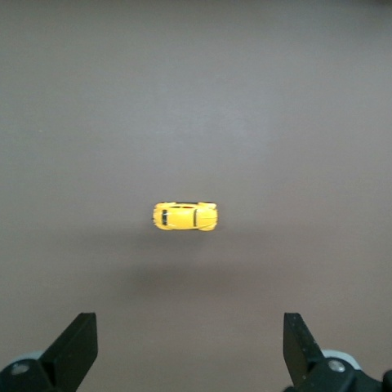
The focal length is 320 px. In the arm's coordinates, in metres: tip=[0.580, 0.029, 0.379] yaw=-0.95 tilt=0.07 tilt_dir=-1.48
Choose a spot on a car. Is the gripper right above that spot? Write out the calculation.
Car: at (185, 217)
Where the gripper would land: (192, 211)
Gap right in the image ~ -0.012 m
Gap up in the image ~ -0.010 m
Image right, in the arm's axes = (cos(yaw), sin(yaw)) = (cos(-0.95), sin(-0.95)) = (0.582, -0.813)
Image up, in the arm's axes = (-sin(yaw), cos(yaw)) = (0.813, 0.582)
Move = gap right * image right + gap up * image up = -0.012 * (0.582, -0.813) + (-0.010) * (0.813, 0.582) = (-0.015, 0.004) m
Target = tip + move = (0.580, 0.029) + (-0.015, 0.004) = (0.565, 0.033) m
Length of the move = sqrt((-0.015)**2 + 0.004**2) = 0.016 m
Lined up (within 0.02 m)? 0.016 < 0.02, so yes
